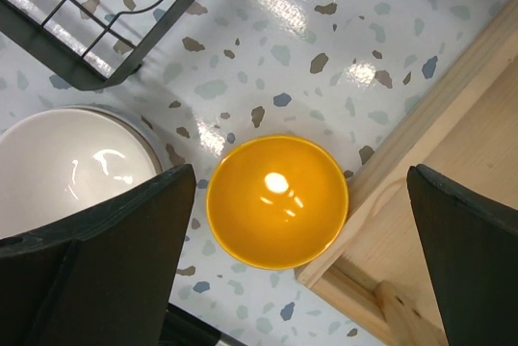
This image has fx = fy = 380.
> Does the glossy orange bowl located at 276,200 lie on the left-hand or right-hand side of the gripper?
left
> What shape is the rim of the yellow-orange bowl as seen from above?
The rim of the bowl is round.
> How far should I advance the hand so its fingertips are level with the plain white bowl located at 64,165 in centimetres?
8.2 cm
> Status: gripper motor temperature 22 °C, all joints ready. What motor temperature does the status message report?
22 °C
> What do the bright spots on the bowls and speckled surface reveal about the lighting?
Light from above is reflecting off the shiny surfaces as bright highlights.
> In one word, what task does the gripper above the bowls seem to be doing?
Grasping
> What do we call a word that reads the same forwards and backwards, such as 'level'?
A word that reads the same both ways is called a palindrome.
